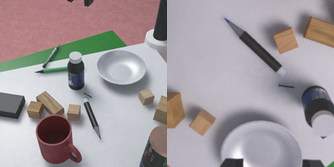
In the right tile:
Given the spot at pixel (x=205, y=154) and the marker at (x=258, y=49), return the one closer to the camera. The marker at (x=258, y=49) is the nearer one.
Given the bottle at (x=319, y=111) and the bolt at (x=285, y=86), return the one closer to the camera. The bottle is the nearer one.
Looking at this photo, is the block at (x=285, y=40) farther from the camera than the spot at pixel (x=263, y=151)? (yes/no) No.
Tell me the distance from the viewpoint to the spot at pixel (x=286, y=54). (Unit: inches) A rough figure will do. About 15 in from the camera.
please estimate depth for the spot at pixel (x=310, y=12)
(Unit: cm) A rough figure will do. 36 cm, roughly.
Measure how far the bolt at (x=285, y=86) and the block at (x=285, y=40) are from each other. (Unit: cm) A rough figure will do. It comes to 8 cm.
